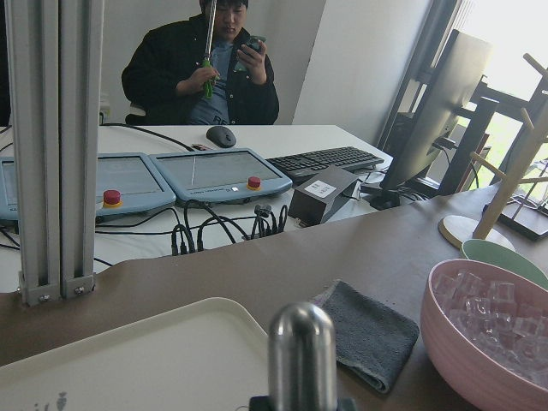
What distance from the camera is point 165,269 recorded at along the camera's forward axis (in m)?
0.49

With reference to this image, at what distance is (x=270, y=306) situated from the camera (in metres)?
0.48

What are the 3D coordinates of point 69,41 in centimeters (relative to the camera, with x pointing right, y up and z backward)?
(-15.5, 12.6, -30.0)

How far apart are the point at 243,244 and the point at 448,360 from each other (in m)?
0.30

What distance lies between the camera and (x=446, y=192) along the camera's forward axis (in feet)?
3.39

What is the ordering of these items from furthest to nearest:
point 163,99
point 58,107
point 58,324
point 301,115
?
point 301,115
point 163,99
point 58,324
point 58,107

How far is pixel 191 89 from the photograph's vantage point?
1.52 metres

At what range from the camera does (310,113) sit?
234.8 cm

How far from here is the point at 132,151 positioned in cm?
98.9

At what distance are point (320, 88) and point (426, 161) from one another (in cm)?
143.3

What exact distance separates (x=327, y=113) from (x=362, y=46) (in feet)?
1.41

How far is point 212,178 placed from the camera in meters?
0.90

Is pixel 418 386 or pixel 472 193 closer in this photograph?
pixel 418 386

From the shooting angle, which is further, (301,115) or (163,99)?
(301,115)

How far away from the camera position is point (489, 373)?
1.167ft

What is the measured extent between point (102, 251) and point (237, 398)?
15.32 inches

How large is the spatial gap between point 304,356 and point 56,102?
0.960 ft

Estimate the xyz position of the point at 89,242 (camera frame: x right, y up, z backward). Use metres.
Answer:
(-0.185, -0.035, -0.399)

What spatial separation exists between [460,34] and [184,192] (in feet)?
1.94

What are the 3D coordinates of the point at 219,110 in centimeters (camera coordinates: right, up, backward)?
(-22.0, 38.8, -159.5)

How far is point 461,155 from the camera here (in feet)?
3.17

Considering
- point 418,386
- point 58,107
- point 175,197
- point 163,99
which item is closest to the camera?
point 58,107

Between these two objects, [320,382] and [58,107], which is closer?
[320,382]
